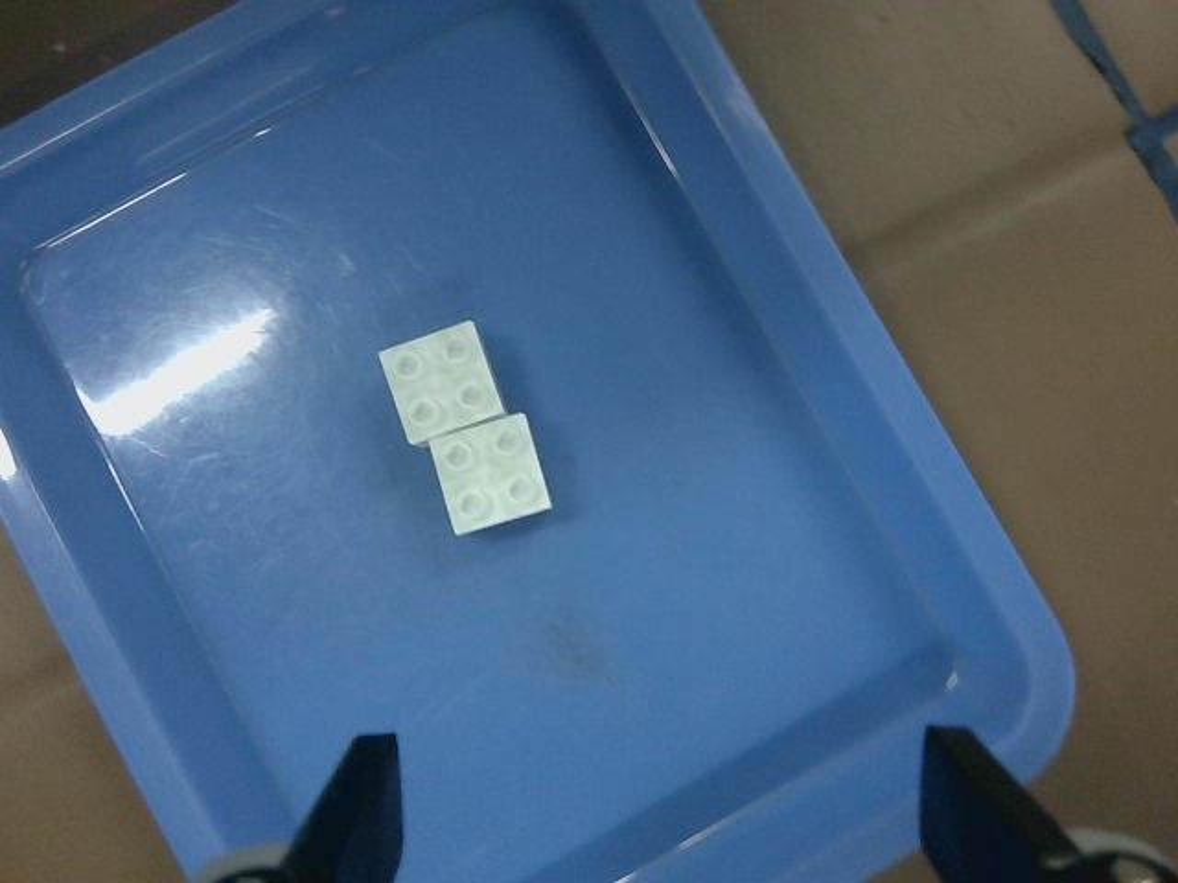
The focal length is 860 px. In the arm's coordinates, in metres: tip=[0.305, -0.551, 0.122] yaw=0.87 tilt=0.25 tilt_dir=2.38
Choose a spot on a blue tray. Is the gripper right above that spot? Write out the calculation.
Blue tray: pixel (676, 676)
Going straight down, the gripper lands at: (625, 665)
Offset right in the image ≈ 0.017 m
Offset up in the image ≈ -0.004 m
Image right, in the arm's axes = (cos(yaw), sin(yaw)) = (cos(0.87), sin(0.87)) = (0.645, 0.764)
Image up, in the arm's axes = (-sin(yaw), cos(yaw)) = (-0.764, 0.645)
Move = offset right × image right + offset up × image up = 0.017 × (0.645, 0.764) + (-0.004) × (-0.764, 0.645) = (0.014, 0.010) m
Target = tip + move = (0.305, -0.551) + (0.014, 0.010) = (0.319, -0.541) m
Distance to move = √(0.014² + 0.010²) = 0.017 m
Lined up (within 0.02 m)? 0.017 < 0.02, so yes
